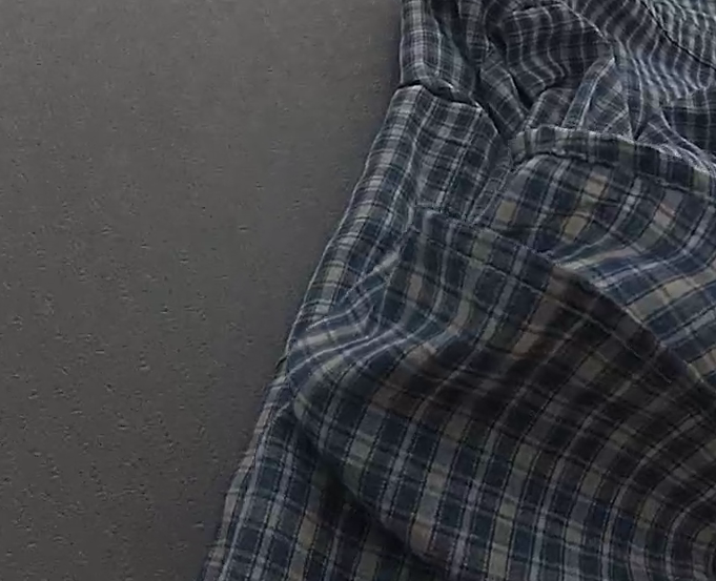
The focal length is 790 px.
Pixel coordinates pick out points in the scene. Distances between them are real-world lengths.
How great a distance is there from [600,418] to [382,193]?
103 mm

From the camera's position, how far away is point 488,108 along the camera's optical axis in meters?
0.282

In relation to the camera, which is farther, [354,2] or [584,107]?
[354,2]

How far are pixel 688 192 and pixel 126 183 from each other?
0.157m

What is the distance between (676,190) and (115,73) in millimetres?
181

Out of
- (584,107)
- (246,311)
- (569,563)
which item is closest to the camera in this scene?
(569,563)

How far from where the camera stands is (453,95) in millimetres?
267

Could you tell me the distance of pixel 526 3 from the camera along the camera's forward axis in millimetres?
289

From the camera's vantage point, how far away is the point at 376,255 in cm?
22.5

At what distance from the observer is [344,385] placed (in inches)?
6.45

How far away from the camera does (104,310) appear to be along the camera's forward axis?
205 millimetres

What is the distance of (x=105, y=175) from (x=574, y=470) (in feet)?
0.519

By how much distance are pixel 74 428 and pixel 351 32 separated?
194 mm

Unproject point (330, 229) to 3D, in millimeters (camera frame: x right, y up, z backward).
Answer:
(-9, 19, -248)

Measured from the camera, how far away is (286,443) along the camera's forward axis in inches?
6.63

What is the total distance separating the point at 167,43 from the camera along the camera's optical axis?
266 millimetres

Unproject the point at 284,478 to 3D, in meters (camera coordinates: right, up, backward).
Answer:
(-0.016, -0.040, -0.164)

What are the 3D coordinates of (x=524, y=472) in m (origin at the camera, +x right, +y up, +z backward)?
(0.036, -0.040, -0.166)

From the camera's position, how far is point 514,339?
0.160m

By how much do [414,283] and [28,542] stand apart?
108 mm

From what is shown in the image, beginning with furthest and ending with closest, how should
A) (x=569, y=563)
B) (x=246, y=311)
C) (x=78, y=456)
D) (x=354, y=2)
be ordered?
(x=354, y=2) → (x=246, y=311) → (x=78, y=456) → (x=569, y=563)

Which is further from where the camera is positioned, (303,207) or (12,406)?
(303,207)
